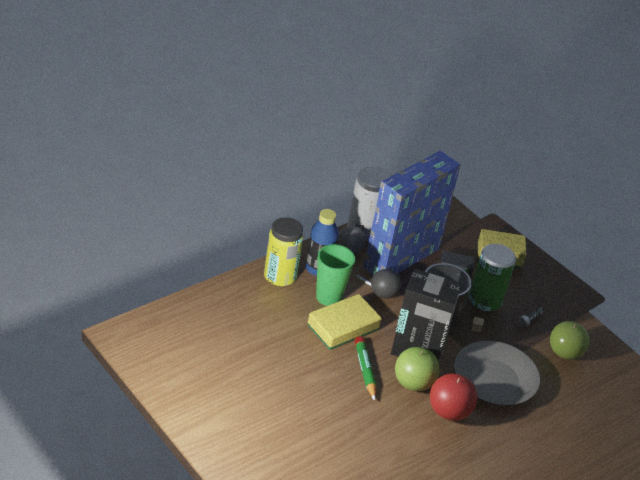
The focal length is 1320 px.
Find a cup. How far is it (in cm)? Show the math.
Pixel: (333, 273)
Endpoints: (332, 303), (337, 245)
Span in the image = sqrt((337 - 332)^2 + (303 - 245)^2) = 58 px
True span: about 11.0 cm
Depth = focal length * true span / span in the image = 1320 * 11.0 / 58 = 250.3 cm
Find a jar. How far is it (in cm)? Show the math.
Pixel: (283, 251)
Endpoints: (279, 285), (288, 217)
Span in the image = sqrt((288 - 279)^2 + (285 - 217)^2) = 69 px
True span: about 13.4 cm
Depth = focal length * true span / span in the image = 1320 * 13.4 / 69 = 256.3 cm
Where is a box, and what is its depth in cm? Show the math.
Pixel: (411, 213)
Endpoints: (396, 272), (424, 159)
Span in the image = sqrt((424 - 396)^2 + (272 - 159)^2) = 116 px
True span: about 23.3 cm
Depth = focal length * true span / span in the image = 1320 * 23.3 / 116 = 265.1 cm
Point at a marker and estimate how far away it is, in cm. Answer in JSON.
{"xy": [365, 365], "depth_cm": 235.8}
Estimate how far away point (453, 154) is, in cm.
408.5
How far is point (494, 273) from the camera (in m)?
2.462
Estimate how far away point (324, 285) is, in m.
2.451
